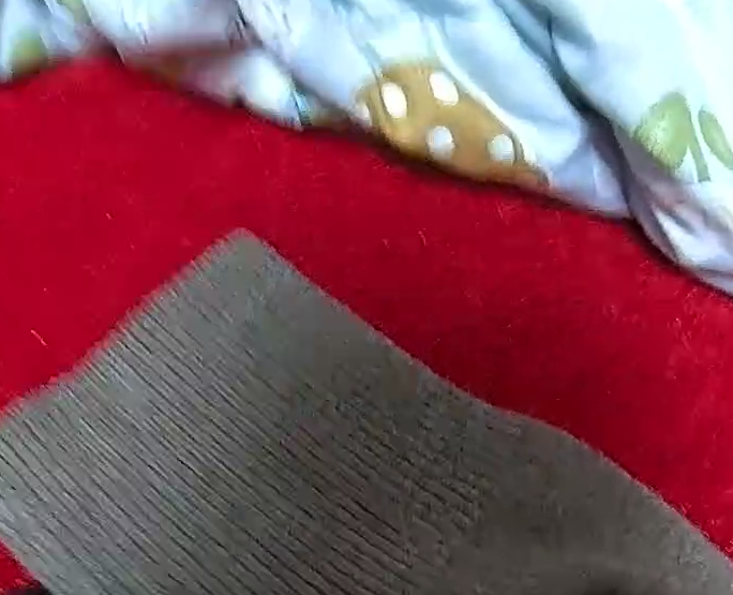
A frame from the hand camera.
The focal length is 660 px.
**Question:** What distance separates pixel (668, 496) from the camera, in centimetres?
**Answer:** It's about 13 centimetres away.

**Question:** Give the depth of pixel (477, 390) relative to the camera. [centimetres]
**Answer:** I'd say 14 centimetres.

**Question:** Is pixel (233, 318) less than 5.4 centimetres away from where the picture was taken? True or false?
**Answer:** false

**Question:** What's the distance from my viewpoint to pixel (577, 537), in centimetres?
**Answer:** Roughly 12 centimetres from the viewpoint.

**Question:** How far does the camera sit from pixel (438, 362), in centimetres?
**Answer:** 14 centimetres from the camera.

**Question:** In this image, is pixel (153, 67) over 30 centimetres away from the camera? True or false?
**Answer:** false

